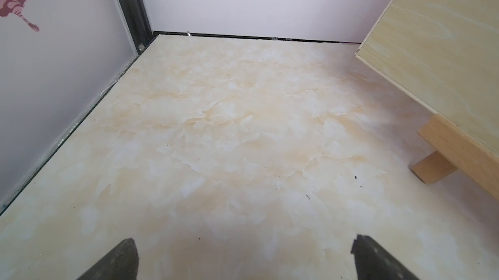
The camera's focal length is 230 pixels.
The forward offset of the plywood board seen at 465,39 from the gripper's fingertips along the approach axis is 4.9 inches.
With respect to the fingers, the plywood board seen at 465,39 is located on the right.
